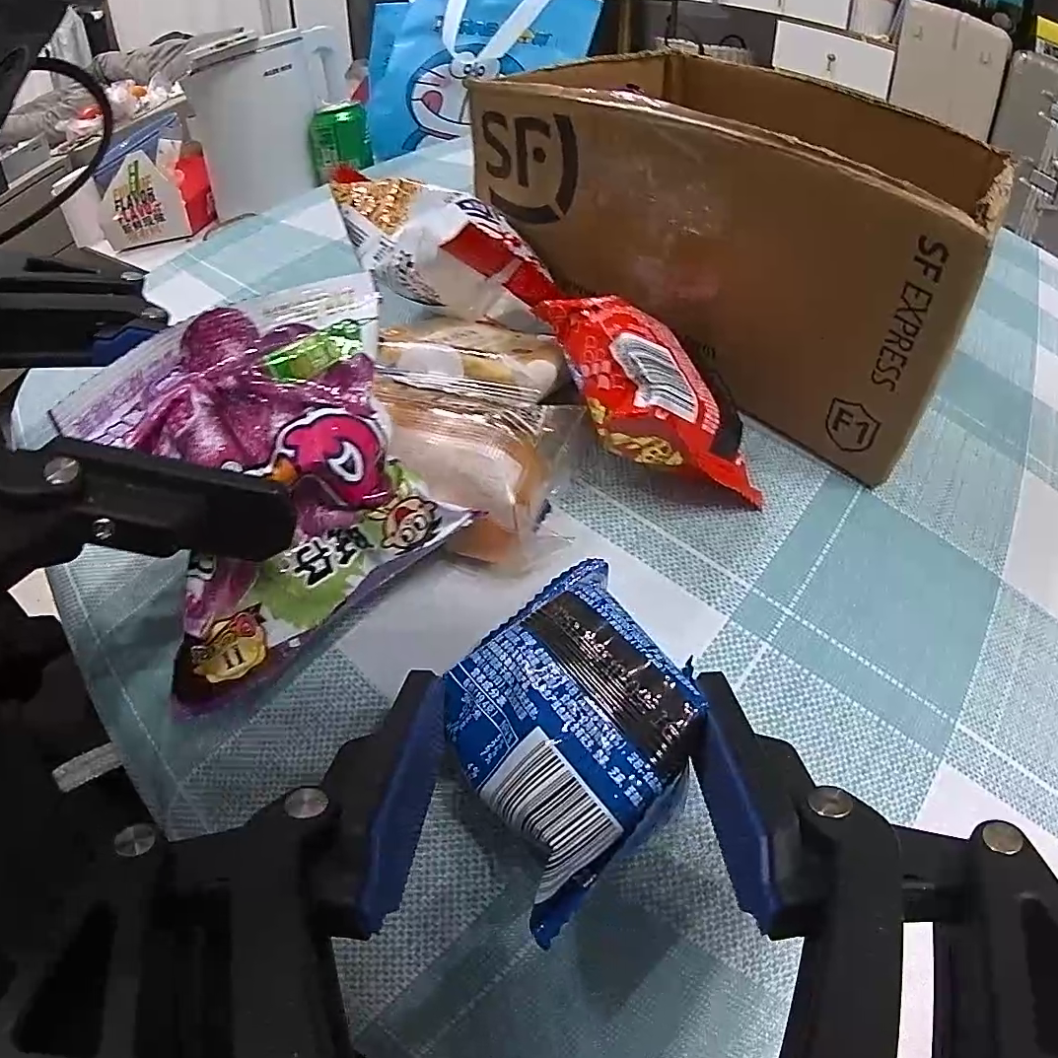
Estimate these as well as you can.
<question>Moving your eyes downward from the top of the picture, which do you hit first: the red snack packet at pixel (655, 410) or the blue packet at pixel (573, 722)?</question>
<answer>the red snack packet</answer>
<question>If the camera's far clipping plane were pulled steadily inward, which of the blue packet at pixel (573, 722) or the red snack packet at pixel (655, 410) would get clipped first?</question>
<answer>the red snack packet</answer>
